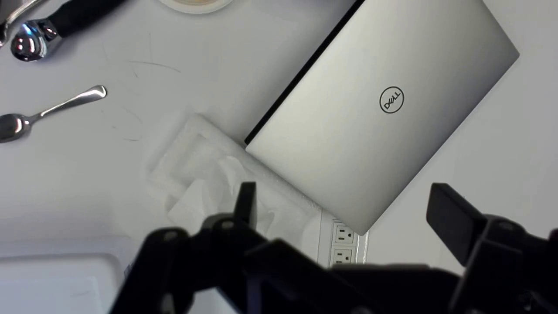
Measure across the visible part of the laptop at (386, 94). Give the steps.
Actual span ≈ 21.7 cm
Opposite edges: (323, 42), (443, 141)
Span in the image = √((443 − 323)² + (141 − 42)²) = 156 px
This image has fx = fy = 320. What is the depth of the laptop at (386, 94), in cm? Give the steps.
Depth = focal length × actual span ÷ span in the image = 320 × 21.7 ÷ 156 = 44.5 cm
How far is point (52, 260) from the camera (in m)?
0.359
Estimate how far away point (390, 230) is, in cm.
49.4
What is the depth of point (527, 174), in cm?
48.8
